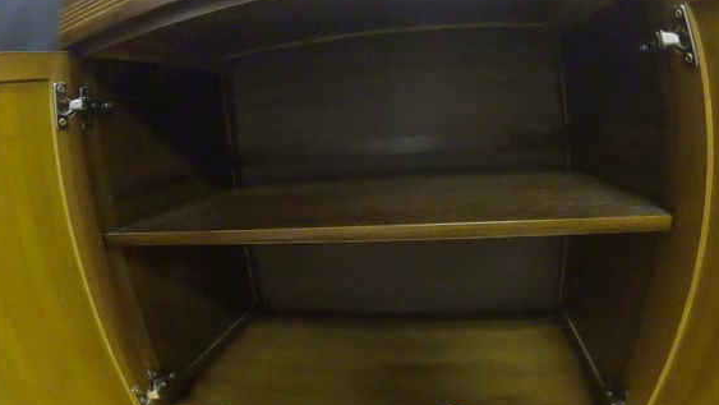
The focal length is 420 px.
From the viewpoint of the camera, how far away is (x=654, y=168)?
0.956 ft

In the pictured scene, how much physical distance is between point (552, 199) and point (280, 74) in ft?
1.553

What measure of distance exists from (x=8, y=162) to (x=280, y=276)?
0.541m

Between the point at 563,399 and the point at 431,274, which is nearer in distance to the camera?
the point at 563,399

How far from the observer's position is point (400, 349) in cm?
59.8

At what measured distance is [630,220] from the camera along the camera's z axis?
0.274m

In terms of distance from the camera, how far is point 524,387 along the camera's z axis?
0.460 m

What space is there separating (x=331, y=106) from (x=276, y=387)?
1.596 feet

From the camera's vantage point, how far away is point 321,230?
12.64 inches

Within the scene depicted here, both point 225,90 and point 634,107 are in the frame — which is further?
point 225,90

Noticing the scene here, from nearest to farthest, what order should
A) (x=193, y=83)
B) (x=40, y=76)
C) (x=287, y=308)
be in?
1. (x=40, y=76)
2. (x=193, y=83)
3. (x=287, y=308)

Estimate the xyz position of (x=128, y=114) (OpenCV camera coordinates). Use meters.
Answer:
(-0.264, -0.122, 0.409)

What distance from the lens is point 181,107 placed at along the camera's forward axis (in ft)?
1.699

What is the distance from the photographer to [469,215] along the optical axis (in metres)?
0.327

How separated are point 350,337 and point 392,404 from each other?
19.9 centimetres

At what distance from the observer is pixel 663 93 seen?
25.5cm

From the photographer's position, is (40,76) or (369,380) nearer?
(40,76)

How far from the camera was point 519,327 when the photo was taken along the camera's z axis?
629 mm

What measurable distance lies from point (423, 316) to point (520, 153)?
36.2cm

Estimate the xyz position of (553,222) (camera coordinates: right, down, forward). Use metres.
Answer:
(0.151, 0.015, 0.291)

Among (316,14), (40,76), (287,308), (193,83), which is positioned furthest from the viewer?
(287,308)

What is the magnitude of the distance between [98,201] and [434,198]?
13.70 inches

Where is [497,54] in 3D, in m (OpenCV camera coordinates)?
(0.215, -0.264, 0.573)
